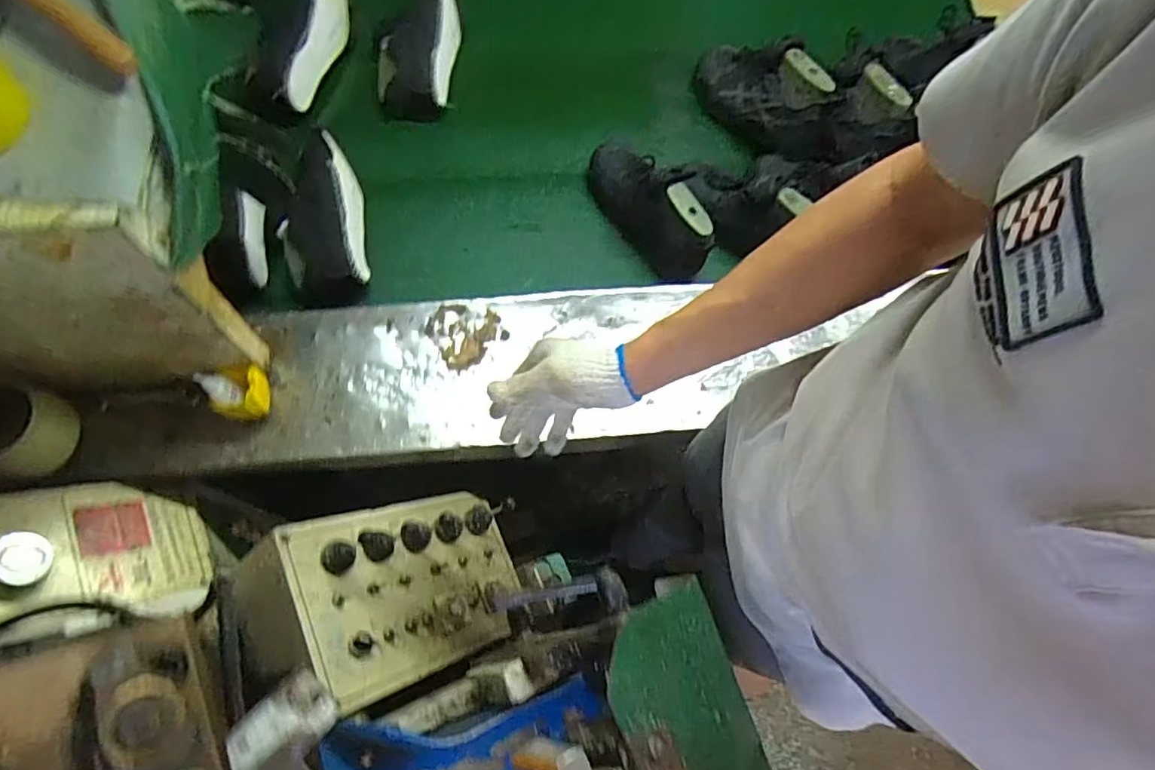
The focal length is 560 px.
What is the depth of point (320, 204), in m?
0.82
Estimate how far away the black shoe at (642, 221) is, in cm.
89.2
